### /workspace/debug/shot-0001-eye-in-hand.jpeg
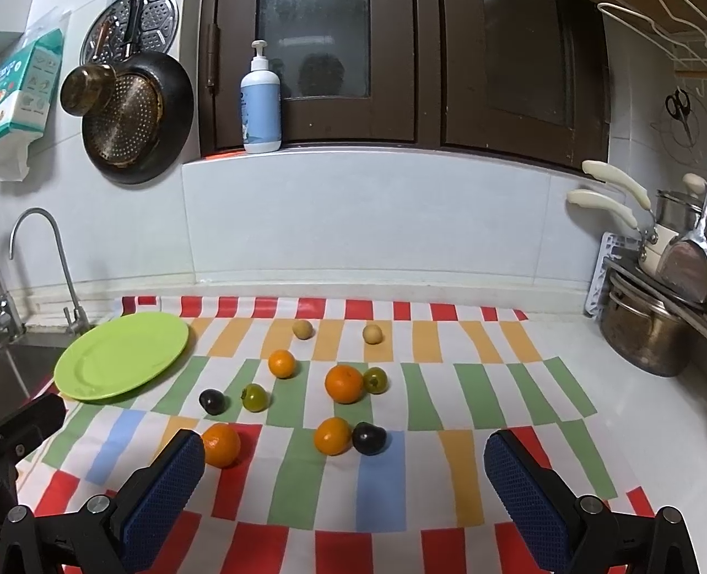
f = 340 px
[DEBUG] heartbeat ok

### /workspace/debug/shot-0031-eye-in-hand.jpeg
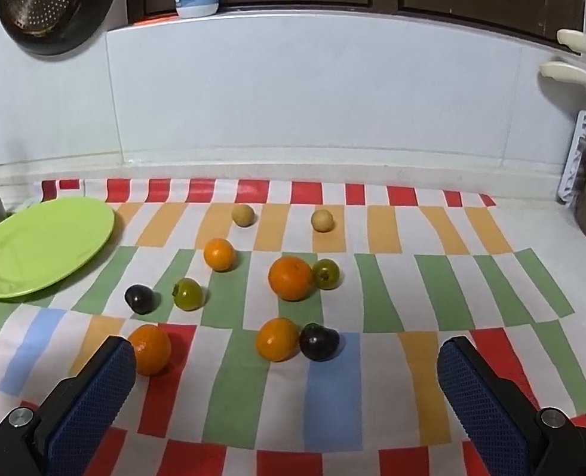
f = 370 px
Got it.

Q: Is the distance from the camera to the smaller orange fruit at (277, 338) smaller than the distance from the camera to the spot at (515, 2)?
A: yep
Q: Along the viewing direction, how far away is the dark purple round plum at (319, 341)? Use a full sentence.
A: Along the camera's viewing axis, the dark purple round plum at (319, 341) is 268 millimeters out.
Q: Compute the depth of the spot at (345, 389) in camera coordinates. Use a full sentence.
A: The spot at (345, 389) lies at roughly 254 millimeters from the camera.
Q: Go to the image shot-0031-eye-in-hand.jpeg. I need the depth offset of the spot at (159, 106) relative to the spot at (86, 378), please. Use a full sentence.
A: Relative to the camera, the spot at (159, 106) is deeper than the spot at (86, 378) by 388 millimeters.
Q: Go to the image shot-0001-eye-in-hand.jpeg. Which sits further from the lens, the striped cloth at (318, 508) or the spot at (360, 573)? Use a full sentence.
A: Of the spot at (360, 573) and the striped cloth at (318, 508), the camera is farther from the striped cloth at (318, 508).
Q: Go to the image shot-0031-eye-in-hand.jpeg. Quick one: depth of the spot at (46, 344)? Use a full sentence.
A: Relative to the camera, the spot at (46, 344) sits at a depth of 272 millimeters.
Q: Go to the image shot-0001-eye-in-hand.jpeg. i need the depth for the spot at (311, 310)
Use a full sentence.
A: From where the picture was taken, the spot at (311, 310) is about 525 millimeters away.
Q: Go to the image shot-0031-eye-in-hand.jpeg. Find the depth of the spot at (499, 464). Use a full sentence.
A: In camera coordinates, the spot at (499, 464) has a depth of 65 millimeters.
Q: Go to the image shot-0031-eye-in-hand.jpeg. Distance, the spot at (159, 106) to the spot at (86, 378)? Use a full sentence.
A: The Euclidean distance from the spot at (159, 106) to the spot at (86, 378) measures 465 millimeters.
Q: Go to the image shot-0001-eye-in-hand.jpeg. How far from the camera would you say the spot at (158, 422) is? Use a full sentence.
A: The spot at (158, 422) appears at a camera distance of 294 millimeters.
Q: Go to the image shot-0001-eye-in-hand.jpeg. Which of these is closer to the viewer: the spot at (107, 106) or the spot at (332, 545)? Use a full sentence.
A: The nearer to the camera, of the spot at (107, 106) and the spot at (332, 545), is the spot at (332, 545).
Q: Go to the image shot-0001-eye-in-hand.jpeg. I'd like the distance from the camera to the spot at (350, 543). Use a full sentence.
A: The camera sees the spot at (350, 543) at a depth of 192 millimeters.
